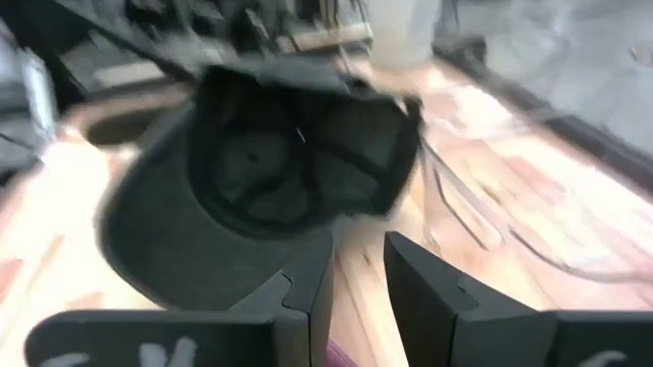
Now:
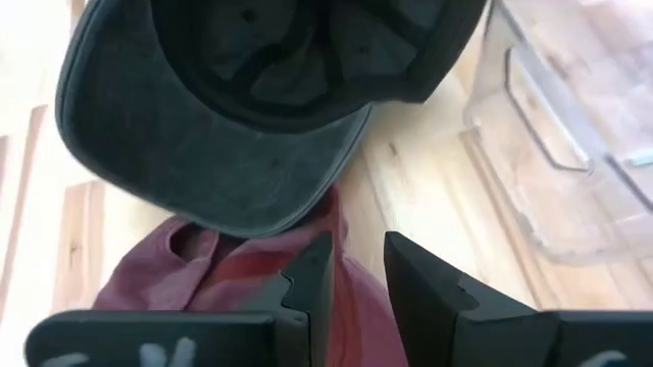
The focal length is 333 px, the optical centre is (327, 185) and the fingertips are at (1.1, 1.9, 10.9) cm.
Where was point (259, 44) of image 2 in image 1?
[258, 178]
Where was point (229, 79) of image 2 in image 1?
[233, 202]
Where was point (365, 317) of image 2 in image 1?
out of view
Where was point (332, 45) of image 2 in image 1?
[315, 181]
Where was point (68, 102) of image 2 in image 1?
[112, 205]
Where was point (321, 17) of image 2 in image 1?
[306, 161]
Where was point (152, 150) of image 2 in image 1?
[163, 251]
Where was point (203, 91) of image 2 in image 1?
[212, 208]
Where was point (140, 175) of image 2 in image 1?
[148, 273]
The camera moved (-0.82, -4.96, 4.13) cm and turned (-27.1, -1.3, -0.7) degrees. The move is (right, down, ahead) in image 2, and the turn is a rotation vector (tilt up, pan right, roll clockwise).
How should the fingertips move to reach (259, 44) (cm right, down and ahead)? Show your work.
In image 1: (258, 178)
Lens distortion: small
Without the rotation = (258, 178) rotated by (27.1, 1.3, 0.7) degrees = (258, 5)
Parallax in y = 5 − 44 = -39 px
Pixels from centre = 5 − 185 = -180 px
Depth = (focal length × move down − pixels from centre × move ahead) / parallax = (333 × (-4.96) − (-180) × 4.13) / (-39) = (-1651.68 − (-743.4)) / (-39) = -908.28 / (-39) = 23.3 cm
Right of the camera = (x − centre x) × depth / focal length = (259 − 327) × 23.3 / 333 = -4.8 cm
Down from the camera = (y − centre y) × depth / focal length = (44 − 185) × 23.3 / 333 = -9.9 cm
From the fingertips = (right, down, depth) − fingertips = (-4.8, -9.9, 23.3) − (1.1, 1.9, 10.9) = (-5.9, -11.8, 12.4) cm
If I closed now, would that point be between the fingertips? no
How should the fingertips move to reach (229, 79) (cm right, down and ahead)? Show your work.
In image 1: (233, 202)
Lens distortion: small
Without the rotation = (233, 202) rotated by (27.1, 1.3, 0.7) degrees = (234, 35)
Parallax in y = 35 − 79 = -44 px
Pixels from centre = 35 − 185 = -150 px
Depth = (focal length × move down − pixels from centre × move ahead) / parallax = (333 × (-4.96) − (-150) × 4.13) / (-44) = (-1651.68 − (-619.5)) / (-44) = -1032.18 / (-44) = 23.5 cm
Right of the camera = (x − centre x) × depth / focal length = (229 − 327) × 23.5 / 333 = -6.9 cm
Down from the camera = (y − centre y) × depth / focal length = (79 − 185) × 23.5 / 333 = -7.5 cm
From the fingertips = (right, down, depth) − fingertips = (-6.9, -7.5, 23.5) − (1.1, 1.9, 10.9) = (-8.0, -9.4, 12.6) cm
If I closed now, would that point be between the fingertips? no
